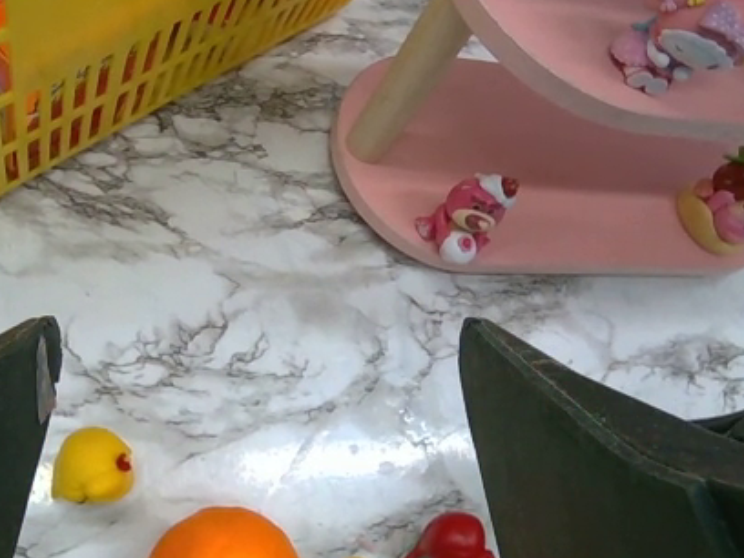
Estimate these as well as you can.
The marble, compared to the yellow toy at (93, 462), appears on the right side in the image.
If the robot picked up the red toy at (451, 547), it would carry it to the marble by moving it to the left in the frame.
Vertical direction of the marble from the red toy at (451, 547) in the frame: up
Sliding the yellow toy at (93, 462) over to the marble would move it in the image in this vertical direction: up.
